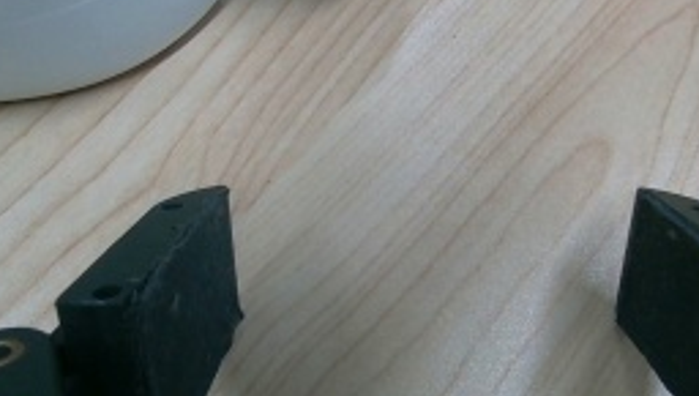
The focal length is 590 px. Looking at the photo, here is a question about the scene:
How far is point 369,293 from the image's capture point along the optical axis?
0.105 meters

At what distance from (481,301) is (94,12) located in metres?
0.089

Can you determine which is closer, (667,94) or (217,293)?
(217,293)

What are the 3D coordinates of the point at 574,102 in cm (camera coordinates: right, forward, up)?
(4.8, 12.4, 2.0)

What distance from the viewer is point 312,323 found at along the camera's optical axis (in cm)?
10.3

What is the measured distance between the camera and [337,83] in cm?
12.9

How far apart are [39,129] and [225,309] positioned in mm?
65

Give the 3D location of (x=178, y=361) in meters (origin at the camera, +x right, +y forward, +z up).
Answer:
(-0.021, 0.074, -0.021)

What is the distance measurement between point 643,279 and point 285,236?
0.062 meters

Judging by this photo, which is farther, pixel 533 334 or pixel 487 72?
pixel 487 72

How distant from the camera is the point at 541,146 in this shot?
0.119 metres

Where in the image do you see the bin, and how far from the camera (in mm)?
(4,1), 109 mm

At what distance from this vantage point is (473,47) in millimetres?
132

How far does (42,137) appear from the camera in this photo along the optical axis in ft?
0.413

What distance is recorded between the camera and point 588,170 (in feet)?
0.379

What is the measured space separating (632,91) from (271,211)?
8.0 cm

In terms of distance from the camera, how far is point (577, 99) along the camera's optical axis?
12.4cm

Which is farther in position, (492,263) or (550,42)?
(550,42)
